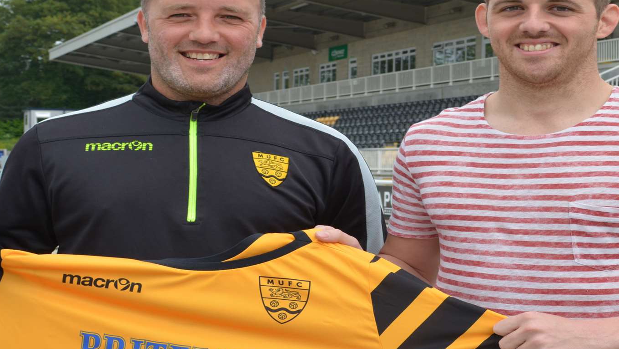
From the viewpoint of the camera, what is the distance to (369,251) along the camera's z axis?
108 inches

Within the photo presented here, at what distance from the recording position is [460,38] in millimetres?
32307

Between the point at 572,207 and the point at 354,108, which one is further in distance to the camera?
the point at 354,108

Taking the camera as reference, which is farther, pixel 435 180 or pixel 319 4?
pixel 319 4

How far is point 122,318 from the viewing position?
253 centimetres

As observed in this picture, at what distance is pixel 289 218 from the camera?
8.41ft

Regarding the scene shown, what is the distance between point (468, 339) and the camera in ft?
7.15

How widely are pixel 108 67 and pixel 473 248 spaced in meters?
53.6

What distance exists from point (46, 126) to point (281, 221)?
0.83 m

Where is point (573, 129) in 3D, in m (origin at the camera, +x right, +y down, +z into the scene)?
(0.70, -0.12, 2.13)

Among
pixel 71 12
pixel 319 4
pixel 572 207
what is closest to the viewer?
pixel 572 207

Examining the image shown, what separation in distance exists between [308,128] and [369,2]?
1252 inches

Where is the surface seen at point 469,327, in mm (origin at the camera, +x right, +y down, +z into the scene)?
(433, 414, 2171)

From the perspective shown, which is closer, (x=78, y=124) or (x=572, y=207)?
(x=572, y=207)

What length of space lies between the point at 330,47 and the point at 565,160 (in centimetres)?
3958

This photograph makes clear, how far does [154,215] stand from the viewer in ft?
8.25

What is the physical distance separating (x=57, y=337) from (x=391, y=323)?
1054 mm

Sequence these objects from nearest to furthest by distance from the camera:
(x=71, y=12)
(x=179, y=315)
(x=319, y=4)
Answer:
1. (x=179, y=315)
2. (x=319, y=4)
3. (x=71, y=12)

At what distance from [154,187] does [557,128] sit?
121 cm

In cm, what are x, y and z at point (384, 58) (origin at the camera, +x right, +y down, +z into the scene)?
(348, -533, 3716)

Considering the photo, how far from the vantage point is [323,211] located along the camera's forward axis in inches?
105

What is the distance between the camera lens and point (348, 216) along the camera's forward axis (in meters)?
2.73

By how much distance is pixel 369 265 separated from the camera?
2300 mm
